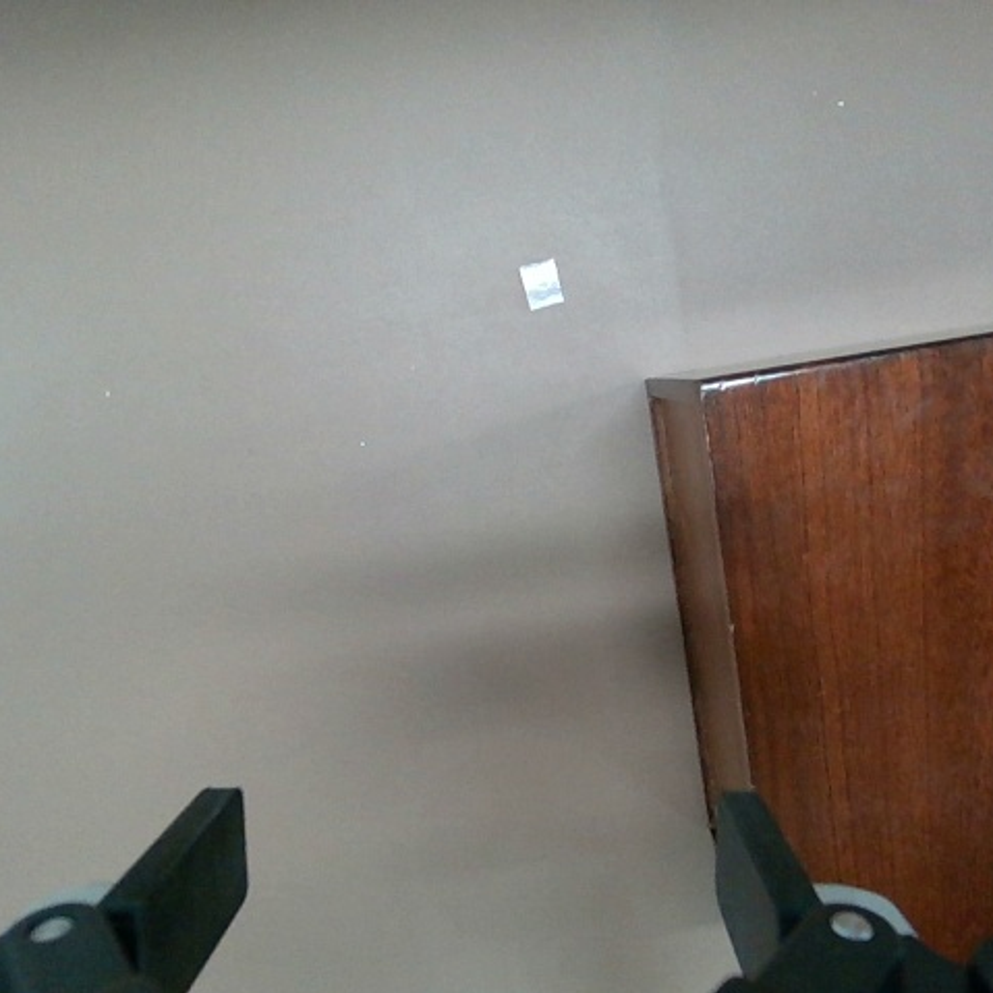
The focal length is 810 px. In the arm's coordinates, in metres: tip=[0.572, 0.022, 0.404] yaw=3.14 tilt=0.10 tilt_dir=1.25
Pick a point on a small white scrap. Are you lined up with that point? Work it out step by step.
Small white scrap: at (542, 289)
Spot straight below the gripper: (535, 494)
Offset right in the picture ≈ 0.007 m
Offset up in the picture ≈ 0.138 m
Picture right, in the arm's axes = (cos(yaw), sin(yaw)) = (cos(3.14), sin(3.14)) = (-1.000, 0.002)
Picture up, in the arm's axes = (-sin(yaw), cos(yaw)) = (-0.002, -1.000)
Move = offset right * picture right + offset up * picture up = 0.007 * (-1.000, 0.002) + 0.138 * (-0.002, -1.000) = (-0.007, -0.138) m
Goal = tip + move = (0.572, 0.022) + (-0.007, -0.138) = (0.565, -0.116) m
Length of the move = sqrt((-0.007)^2 + (-0.138)^2) = 0.138 m
Lined up (within 0.02 m)? 0.138 >= 0.02, so no
